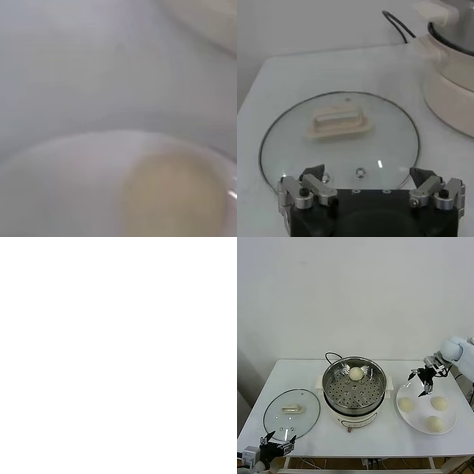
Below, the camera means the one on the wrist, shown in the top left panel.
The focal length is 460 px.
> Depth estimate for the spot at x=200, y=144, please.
34.4 centimetres
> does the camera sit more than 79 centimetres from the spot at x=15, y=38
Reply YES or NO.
NO
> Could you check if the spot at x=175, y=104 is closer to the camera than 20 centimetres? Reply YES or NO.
NO
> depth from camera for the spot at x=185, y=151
34.4 centimetres
